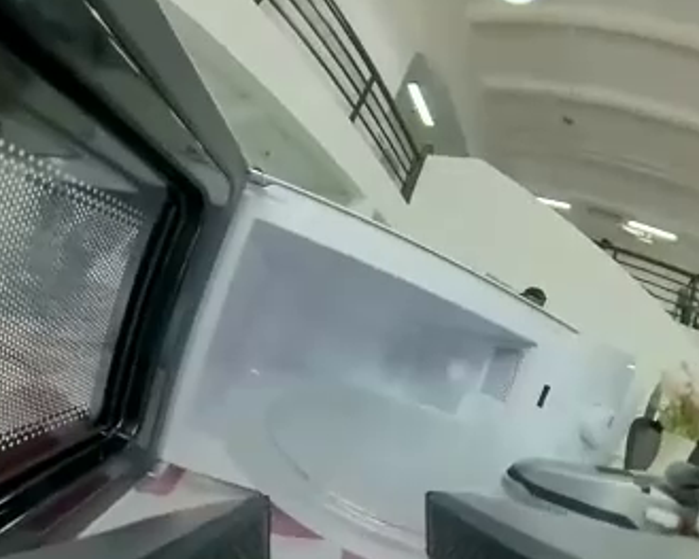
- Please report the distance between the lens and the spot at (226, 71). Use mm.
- About 2318 millimeters
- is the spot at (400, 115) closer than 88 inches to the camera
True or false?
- False
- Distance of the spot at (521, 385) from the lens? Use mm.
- About 285 millimeters
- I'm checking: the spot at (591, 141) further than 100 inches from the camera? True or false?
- True
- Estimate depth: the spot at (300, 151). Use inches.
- About 129.0 inches
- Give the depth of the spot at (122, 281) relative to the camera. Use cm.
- About 15.4 centimeters
